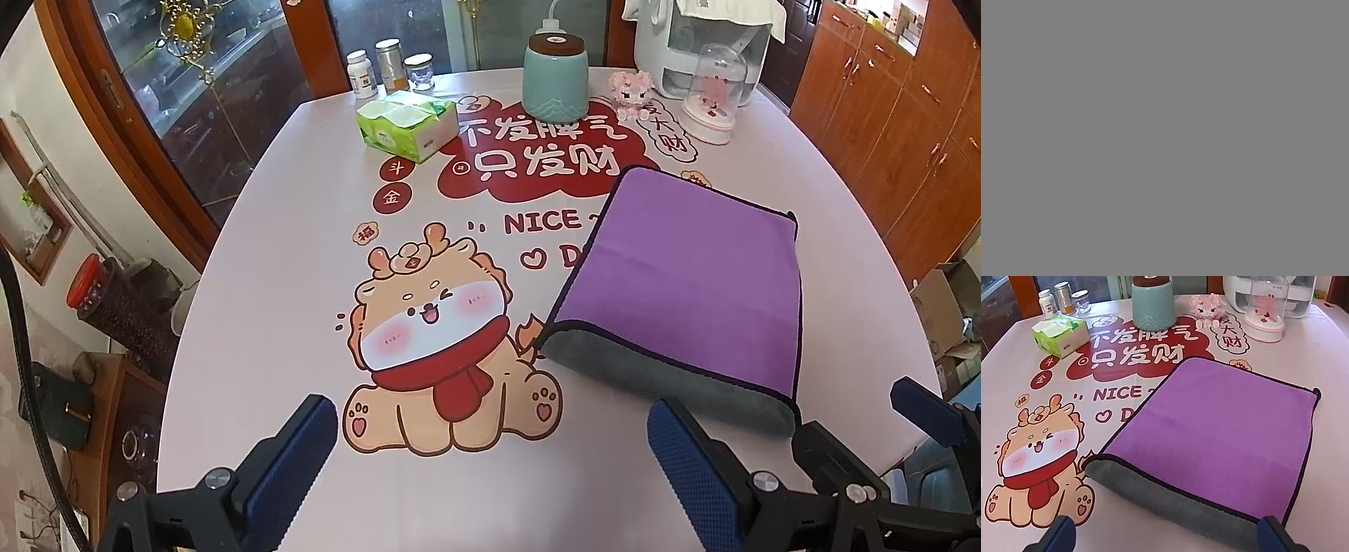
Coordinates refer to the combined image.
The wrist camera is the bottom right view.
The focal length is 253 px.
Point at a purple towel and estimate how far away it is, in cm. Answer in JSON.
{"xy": [1214, 436], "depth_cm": 39.0}
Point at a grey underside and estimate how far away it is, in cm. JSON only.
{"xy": [1174, 506], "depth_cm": 32.0}
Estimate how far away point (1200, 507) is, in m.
0.318
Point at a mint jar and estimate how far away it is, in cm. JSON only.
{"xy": [1153, 301], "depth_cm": 51.5}
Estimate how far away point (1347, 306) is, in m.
2.181
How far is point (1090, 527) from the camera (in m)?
0.325
